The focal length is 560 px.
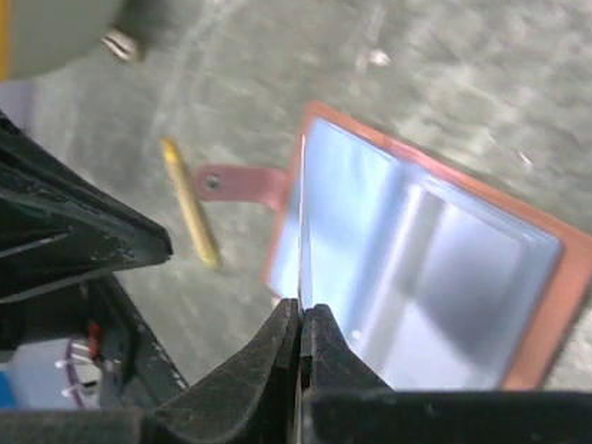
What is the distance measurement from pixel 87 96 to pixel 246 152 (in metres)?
0.267

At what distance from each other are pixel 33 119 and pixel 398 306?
1.922ft

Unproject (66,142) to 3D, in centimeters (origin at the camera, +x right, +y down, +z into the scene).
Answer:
(-23.3, -8.1, 58.6)

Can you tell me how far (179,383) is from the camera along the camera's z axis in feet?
1.339

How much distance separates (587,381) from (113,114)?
1.383ft

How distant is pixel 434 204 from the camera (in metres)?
0.216

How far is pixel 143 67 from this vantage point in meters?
0.437

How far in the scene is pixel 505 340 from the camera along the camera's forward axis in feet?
0.637

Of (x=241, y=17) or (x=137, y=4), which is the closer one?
(x=241, y=17)

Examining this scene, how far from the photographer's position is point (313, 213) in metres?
0.276

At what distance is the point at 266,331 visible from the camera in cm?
12.0

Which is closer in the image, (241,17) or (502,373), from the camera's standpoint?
(502,373)

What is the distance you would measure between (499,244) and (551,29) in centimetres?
7.5

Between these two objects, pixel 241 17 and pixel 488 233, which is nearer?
pixel 488 233

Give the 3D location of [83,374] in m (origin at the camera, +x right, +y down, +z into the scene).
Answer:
(-0.207, 0.149, 0.553)

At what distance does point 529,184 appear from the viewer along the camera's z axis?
0.195 meters

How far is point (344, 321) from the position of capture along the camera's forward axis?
0.847 feet

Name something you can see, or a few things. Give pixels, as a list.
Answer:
- yellow stick (189,202)
